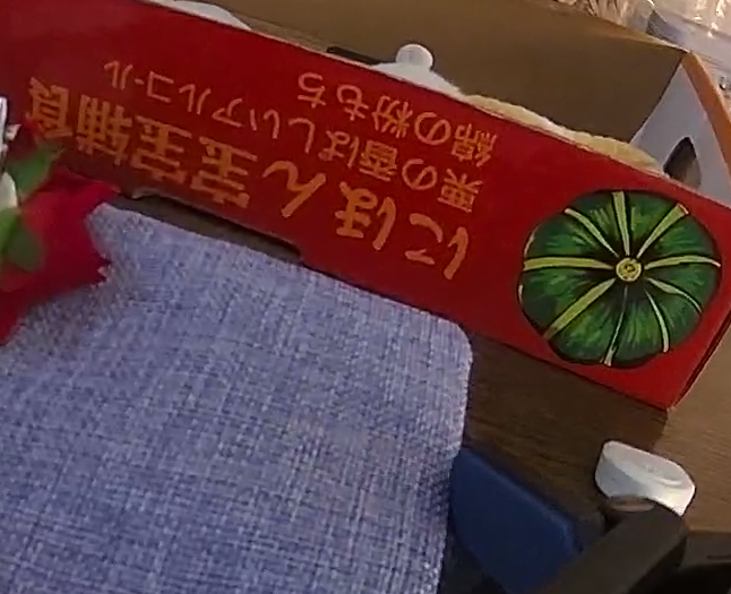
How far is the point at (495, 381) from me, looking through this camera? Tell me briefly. 250 millimeters or so.
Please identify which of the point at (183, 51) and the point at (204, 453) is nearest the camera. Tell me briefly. I'd say the point at (204, 453).
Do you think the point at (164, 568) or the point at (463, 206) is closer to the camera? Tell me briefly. the point at (164, 568)
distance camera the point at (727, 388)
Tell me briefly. The point at (727, 388) sits about 289 millimeters away.
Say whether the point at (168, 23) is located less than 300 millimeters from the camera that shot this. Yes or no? yes
